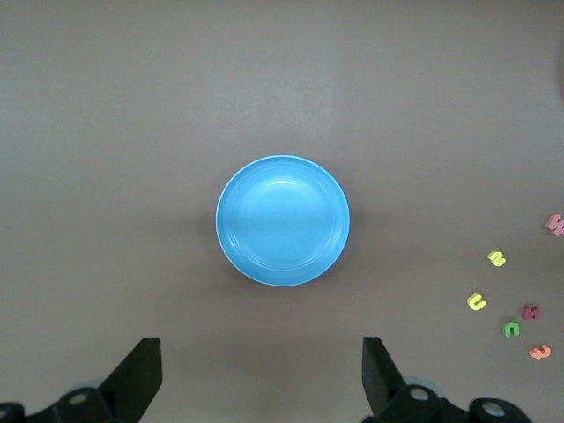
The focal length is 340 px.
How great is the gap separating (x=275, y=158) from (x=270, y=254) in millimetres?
149

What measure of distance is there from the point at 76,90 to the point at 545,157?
70.5cm

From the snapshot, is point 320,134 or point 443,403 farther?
point 320,134

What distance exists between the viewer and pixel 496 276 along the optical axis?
551 millimetres

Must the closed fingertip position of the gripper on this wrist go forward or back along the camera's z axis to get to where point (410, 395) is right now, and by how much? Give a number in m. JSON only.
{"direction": "back", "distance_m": 0.061}

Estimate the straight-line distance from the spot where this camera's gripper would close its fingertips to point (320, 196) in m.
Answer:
0.37

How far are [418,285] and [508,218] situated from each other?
175 mm

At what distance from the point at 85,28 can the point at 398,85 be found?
1.483 feet

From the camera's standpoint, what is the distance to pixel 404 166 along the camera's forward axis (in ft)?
1.69

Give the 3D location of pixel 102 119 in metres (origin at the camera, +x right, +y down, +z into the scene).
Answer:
(-0.267, -0.140, 0.496)

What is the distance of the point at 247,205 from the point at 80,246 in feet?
0.89

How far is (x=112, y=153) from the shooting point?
1.659 feet

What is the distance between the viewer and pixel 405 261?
0.54m

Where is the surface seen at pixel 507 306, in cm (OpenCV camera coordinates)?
(36.8, 15.1, 56.1)

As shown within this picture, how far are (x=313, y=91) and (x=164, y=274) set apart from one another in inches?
14.25

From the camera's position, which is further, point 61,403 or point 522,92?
point 522,92

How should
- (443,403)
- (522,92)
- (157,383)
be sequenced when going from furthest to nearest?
1. (522,92)
2. (157,383)
3. (443,403)

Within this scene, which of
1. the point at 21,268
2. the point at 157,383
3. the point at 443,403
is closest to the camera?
the point at 443,403

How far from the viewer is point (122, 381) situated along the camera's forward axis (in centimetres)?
11.5

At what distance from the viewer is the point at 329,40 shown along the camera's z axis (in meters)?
0.48

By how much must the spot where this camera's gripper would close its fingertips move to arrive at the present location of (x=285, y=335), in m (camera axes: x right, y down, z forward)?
(0.012, 0.136, 0.398)

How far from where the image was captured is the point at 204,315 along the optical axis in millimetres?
554

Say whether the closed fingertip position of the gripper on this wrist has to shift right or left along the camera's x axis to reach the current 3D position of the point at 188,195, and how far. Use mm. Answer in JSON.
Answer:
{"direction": "left", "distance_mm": 136}

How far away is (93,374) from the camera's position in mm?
569

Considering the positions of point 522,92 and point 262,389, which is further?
point 262,389

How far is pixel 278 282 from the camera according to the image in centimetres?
52.1

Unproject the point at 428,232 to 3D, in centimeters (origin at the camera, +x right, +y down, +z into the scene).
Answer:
(22.6, 2.7, 53.5)
